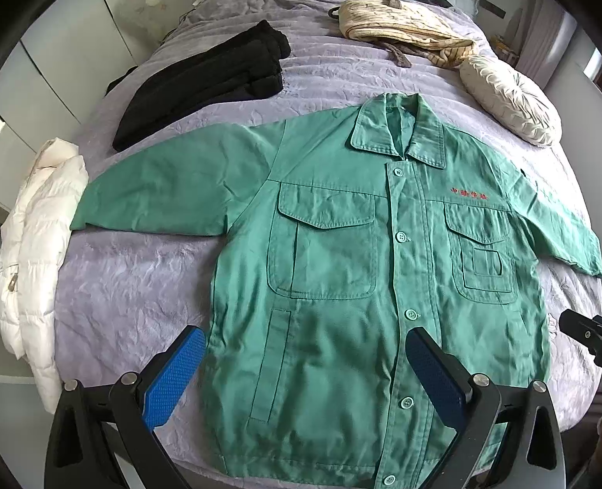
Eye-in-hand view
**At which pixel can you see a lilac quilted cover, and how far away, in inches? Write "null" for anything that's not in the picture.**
(138,273), 11.6 in

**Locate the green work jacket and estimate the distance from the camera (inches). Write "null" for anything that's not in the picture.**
(340,273), 11.1 in

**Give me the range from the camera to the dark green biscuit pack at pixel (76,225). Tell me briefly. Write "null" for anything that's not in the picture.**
null

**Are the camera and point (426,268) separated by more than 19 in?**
No

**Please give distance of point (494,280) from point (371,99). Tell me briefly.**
The straight-line distance between point (494,280) and point (371,99) is 14.6 in.

